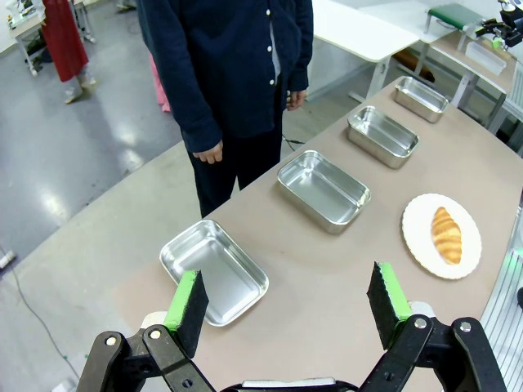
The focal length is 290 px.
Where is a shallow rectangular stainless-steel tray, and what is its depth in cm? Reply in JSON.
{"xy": [234, 282], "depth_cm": 55.3}
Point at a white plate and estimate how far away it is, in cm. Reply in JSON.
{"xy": [417, 224], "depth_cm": 62.8}
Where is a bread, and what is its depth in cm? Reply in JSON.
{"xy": [445, 230], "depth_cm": 58.9}
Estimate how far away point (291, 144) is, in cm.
200.5
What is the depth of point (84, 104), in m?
2.37
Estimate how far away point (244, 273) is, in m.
0.56
